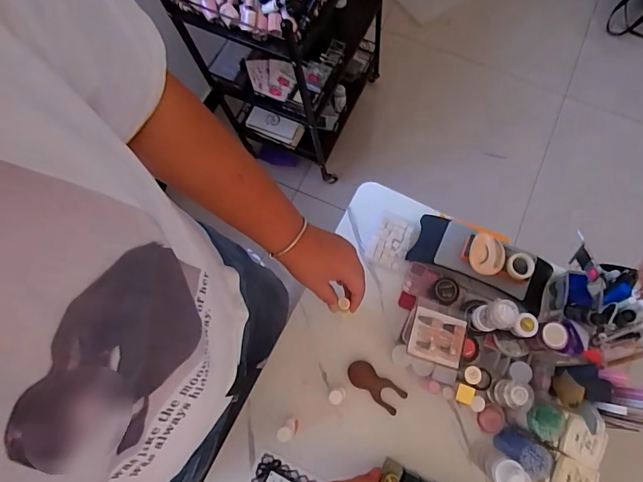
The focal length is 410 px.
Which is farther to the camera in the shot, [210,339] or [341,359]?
[341,359]

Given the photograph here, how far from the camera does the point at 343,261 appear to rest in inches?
20.68

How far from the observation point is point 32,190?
211 millimetres

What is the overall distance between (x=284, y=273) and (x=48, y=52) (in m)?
0.788

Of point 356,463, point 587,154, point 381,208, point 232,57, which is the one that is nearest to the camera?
point 356,463

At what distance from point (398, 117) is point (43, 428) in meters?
1.624

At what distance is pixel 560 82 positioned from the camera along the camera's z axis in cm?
151.8

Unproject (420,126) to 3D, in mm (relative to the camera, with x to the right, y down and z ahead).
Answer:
(416, -474, 1653)

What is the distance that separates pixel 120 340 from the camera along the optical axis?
0.835 feet

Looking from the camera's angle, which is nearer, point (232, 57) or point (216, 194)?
point (216, 194)

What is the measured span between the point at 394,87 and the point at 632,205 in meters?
1.056

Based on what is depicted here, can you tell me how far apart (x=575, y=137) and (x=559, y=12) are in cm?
50.3

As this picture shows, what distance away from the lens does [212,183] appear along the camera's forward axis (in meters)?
0.462

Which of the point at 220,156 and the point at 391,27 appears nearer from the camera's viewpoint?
the point at 220,156

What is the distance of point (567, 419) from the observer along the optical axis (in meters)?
0.483

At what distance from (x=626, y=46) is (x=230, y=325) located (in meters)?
1.851

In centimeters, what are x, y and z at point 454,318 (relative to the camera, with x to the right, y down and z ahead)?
(18.7, 10.8, 55.5)

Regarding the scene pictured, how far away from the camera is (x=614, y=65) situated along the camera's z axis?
1.476 metres

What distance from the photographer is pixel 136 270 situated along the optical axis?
0.867ft

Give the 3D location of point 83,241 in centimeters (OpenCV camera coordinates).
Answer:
(-12.0, 0.0, 22.6)

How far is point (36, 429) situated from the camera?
8.47 inches

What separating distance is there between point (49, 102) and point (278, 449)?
518 mm

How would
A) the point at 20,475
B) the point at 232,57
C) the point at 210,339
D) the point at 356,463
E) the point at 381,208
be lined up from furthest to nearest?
1. the point at 232,57
2. the point at 381,208
3. the point at 356,463
4. the point at 210,339
5. the point at 20,475
